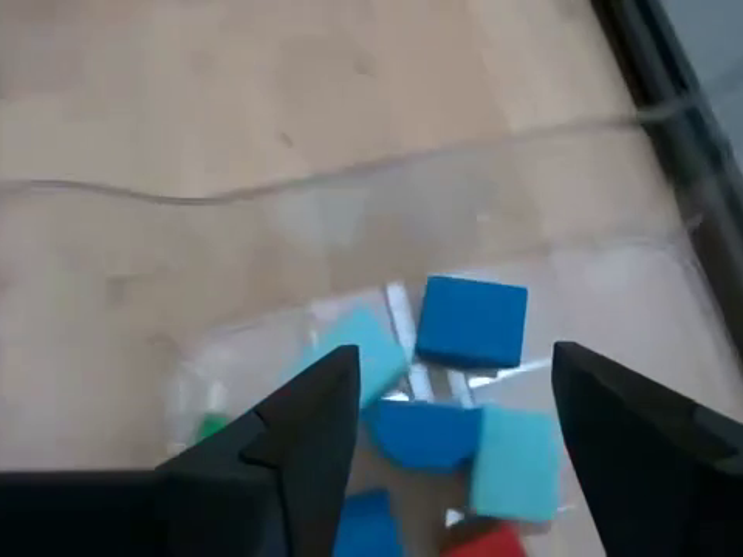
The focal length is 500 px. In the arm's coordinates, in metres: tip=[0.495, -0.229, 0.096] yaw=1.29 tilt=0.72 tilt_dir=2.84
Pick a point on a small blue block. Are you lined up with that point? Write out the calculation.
Small blue block: pixel (472, 317)
Spot straight below the gripper: (434, 404)
Gap right in the picture ≈ 0.015 m
Gap up in the picture ≈ 0.031 m
Picture right, in the arm's axes = (cos(yaw), sin(yaw)) = (cos(1.29), sin(1.29)) = (0.277, 0.961)
Picture up, in the arm's axes = (-sin(yaw), cos(yaw)) = (-0.961, 0.277)
Move = gap right × picture right + gap up × picture up = 0.015 × (0.277, 0.961) + 0.031 × (-0.961, 0.277) = (-0.026, 0.023) m
Goal = tip + move = (0.495, -0.229) + (-0.026, 0.023) = (0.469, -0.206) m
Length of the move = √((-0.026)² + 0.023²) = 0.035 m
Lined up (within 0.02 m)? 0.035 ≥ 0.02, so no
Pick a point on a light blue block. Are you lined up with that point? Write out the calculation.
Light blue block: pixel (356, 330)
Spot straight below the gripper: (434, 404)
Gap right in the picture ≈ -0.028 m
Gap up in the picture ≈ 0.027 m
Picture right, in the arm's axes = (cos(yaw), sin(yaw)) = (cos(1.29), sin(1.29)) = (0.277, 0.961)
Picture up, in the arm's axes = (-sin(yaw), cos(yaw)) = (-0.961, 0.277)
Move = gap right × picture right + gap up × picture up = -0.028 × (0.277, 0.961) + 0.027 × (-0.961, 0.277) = (-0.034, -0.019) m
Goal = tip + move = (0.495, -0.229) + (-0.034, -0.019) = (0.461, -0.248) m
Length of the move = √((-0.034)² + (-0.019)²) = 0.039 m
Lined up (within 0.02 m)? 0.039 ≥ 0.02, so no
